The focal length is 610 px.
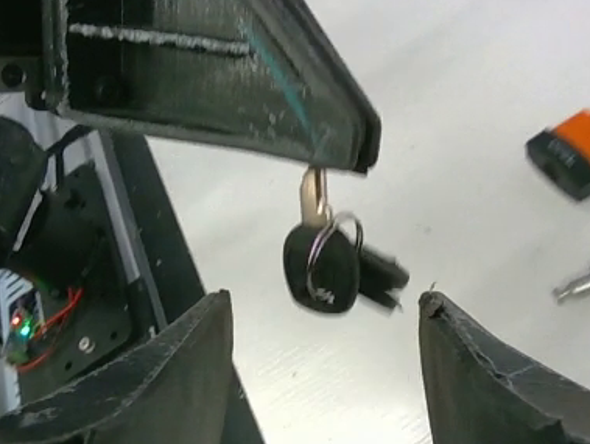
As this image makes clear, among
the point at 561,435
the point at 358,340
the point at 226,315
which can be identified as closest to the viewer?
the point at 561,435

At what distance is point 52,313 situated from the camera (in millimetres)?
461

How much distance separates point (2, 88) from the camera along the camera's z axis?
0.158m

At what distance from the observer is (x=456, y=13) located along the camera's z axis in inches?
17.88

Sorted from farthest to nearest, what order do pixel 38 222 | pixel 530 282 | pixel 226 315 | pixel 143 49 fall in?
1. pixel 38 222
2. pixel 530 282
3. pixel 143 49
4. pixel 226 315

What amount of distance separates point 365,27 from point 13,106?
1.230 feet

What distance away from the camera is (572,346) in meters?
0.299

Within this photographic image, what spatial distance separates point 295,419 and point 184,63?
0.248 metres

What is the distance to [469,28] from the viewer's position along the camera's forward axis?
0.440m

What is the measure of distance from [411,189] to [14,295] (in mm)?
338

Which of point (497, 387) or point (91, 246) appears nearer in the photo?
point (497, 387)

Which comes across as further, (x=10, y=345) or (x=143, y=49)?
(x=10, y=345)

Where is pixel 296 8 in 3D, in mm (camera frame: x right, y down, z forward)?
(1, -52, 148)

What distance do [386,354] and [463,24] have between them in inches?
10.07

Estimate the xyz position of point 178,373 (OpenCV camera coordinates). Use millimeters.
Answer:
(-18, 24, 97)

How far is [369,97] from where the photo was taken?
1.477 feet

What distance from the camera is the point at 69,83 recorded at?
6.23 inches

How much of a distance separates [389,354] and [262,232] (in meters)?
0.135

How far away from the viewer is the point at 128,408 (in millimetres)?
80

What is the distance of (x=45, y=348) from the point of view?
449 millimetres

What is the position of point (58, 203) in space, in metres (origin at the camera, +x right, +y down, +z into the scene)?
(-0.171, -0.013, 0.451)

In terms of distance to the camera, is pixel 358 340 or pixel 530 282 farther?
pixel 358 340

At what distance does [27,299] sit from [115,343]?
12.0cm
